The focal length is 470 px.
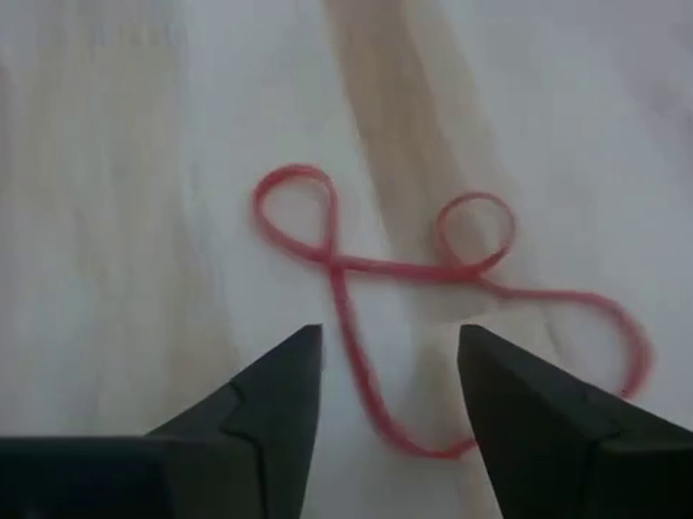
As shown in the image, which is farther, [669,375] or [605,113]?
[605,113]

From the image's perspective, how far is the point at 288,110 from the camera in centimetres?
13.3

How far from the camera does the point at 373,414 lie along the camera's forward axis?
10.9cm

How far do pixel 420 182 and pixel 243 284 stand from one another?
0.058m

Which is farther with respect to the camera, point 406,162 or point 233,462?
point 406,162

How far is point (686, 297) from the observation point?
141mm

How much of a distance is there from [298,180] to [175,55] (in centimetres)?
5.1

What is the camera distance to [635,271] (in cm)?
14.0

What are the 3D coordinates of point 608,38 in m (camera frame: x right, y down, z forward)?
(0.098, -0.083, 0.175)

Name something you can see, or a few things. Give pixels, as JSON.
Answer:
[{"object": "twisted red band", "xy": [432, 274]}]

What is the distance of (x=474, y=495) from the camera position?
10.8 centimetres

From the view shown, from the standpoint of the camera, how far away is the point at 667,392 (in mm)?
128

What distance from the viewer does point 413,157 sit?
0.449ft

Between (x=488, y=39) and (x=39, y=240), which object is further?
(x=488, y=39)

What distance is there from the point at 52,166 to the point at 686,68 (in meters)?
0.217

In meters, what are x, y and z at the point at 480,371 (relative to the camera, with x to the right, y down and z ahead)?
(0.026, 0.022, 0.093)

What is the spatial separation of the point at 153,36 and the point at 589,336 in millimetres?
148

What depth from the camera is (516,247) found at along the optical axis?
134 mm
